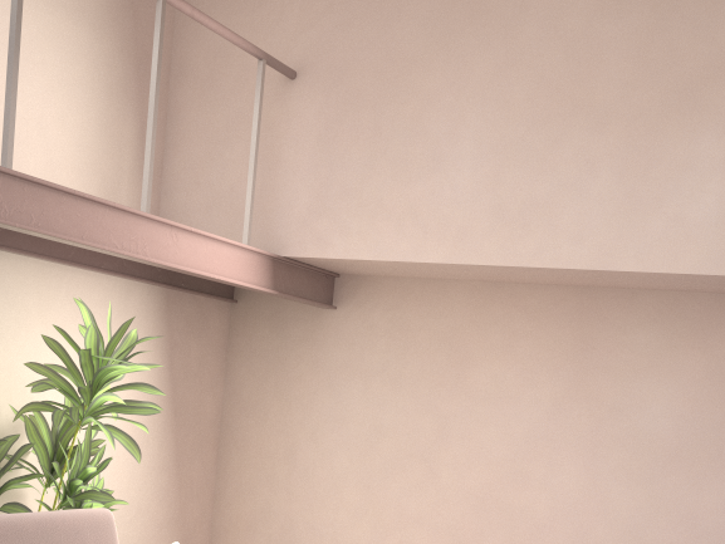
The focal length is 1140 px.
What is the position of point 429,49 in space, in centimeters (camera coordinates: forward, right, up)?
(611, 33, 108)

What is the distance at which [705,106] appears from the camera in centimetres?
547

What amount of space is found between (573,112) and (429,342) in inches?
61.8

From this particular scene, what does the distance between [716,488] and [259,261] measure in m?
2.66

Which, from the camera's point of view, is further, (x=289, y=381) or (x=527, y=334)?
(x=289, y=381)

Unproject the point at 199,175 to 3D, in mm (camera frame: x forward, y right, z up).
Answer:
(6609, -910, 516)

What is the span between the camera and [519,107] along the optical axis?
19.2ft

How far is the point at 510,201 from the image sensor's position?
5800mm

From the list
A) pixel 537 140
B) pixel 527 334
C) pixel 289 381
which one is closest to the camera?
pixel 537 140

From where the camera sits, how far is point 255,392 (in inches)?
278

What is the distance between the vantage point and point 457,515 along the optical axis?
6.38m

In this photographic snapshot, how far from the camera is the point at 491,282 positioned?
6.50 meters

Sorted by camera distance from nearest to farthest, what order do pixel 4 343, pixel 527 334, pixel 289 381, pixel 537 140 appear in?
pixel 4 343, pixel 537 140, pixel 527 334, pixel 289 381

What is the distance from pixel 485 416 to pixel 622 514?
37.2 inches

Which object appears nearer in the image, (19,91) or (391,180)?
(19,91)

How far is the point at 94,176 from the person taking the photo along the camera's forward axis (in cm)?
618

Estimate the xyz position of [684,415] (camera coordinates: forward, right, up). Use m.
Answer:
(5.94, 1.68, -0.74)

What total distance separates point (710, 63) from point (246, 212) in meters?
2.33

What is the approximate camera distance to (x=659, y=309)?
608 cm

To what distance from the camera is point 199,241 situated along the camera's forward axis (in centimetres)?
563

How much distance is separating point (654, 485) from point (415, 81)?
2.43 m

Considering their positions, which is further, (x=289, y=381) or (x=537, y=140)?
(x=289, y=381)

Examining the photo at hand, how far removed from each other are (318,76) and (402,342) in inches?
59.7
